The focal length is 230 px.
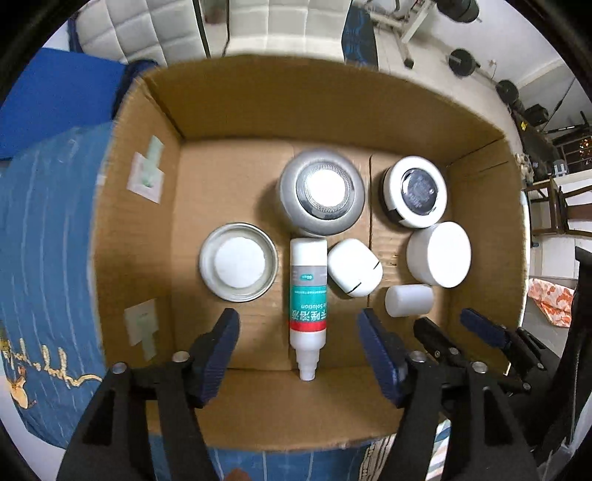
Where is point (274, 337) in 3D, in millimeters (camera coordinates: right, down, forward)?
(-22, 80, 196)

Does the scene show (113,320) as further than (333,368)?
No

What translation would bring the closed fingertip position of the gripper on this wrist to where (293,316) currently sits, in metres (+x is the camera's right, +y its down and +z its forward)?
(-0.003, 0.019, 0.045)

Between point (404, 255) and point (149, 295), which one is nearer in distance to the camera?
point (149, 295)

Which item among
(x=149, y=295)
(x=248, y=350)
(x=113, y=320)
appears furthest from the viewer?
(x=248, y=350)

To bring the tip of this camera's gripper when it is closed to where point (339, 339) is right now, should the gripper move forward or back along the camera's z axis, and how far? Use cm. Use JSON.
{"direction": "forward", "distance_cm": 7.0}

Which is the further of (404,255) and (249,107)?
(404,255)

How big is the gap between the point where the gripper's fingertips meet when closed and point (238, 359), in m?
0.109

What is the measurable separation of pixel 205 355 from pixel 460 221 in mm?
263

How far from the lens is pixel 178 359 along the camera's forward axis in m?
0.072

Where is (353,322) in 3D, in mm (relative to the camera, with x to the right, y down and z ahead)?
(52, 68, 202)

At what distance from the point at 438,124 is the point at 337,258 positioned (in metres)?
0.150

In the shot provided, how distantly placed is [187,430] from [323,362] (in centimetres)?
17.5

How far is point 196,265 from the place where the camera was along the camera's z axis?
190 millimetres

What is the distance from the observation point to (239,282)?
7.22 inches

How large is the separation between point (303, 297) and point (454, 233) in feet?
0.501

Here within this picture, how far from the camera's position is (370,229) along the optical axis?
0.207 m

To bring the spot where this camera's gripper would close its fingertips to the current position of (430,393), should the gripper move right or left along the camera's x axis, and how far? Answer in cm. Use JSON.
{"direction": "right", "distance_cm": 4.6}

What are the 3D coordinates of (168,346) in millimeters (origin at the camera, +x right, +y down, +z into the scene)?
(-120, 89, 170)

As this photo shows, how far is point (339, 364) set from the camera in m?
0.200

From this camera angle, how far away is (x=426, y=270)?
0.179m

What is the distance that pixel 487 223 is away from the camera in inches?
6.46

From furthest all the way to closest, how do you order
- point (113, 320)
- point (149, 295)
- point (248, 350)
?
point (248, 350), point (149, 295), point (113, 320)

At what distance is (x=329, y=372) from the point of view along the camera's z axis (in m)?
0.192

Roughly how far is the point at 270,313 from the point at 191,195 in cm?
13.2

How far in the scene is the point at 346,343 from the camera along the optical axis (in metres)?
0.201

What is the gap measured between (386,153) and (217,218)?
18.3 centimetres
